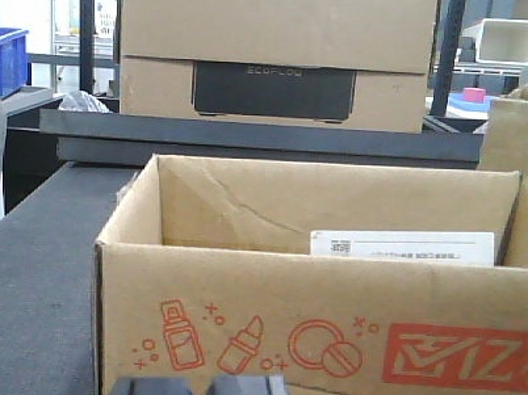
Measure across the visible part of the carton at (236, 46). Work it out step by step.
Actual span ≈ 48.7 cm
Opposite edges: (116, 40), (431, 57)
Span in the image = √((431 − 116)² + (57 − 40)²) = 315 px
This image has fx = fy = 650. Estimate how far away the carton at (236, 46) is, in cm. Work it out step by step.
Distance from the camera = focal length × actual span / span in the image = 650 × 48.7 / 315 = 100.5 cm
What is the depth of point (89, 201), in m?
0.839
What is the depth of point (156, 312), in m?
0.234
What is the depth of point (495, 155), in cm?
41.6
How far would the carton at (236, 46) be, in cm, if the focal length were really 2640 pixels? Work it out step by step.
Distance from the camera = focal length × actual span / span in the image = 2640 × 48.7 / 315 = 408.2 cm
